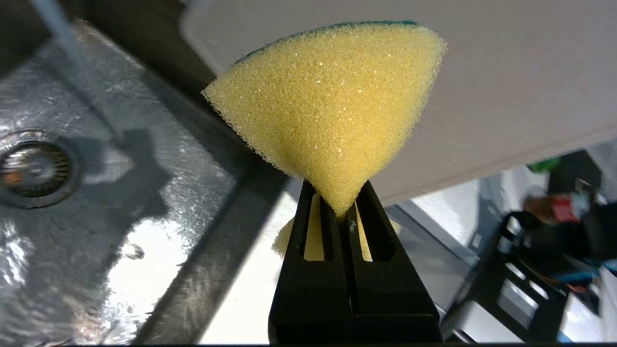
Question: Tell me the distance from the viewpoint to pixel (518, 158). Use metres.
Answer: 0.253 m

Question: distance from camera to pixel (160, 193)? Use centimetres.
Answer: 52.7 cm

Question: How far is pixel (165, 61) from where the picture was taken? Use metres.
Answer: 0.510 m

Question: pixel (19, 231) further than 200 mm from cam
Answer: Yes

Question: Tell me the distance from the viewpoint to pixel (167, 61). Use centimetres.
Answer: 50.8 cm

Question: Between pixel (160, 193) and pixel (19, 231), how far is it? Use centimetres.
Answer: 18.4 cm

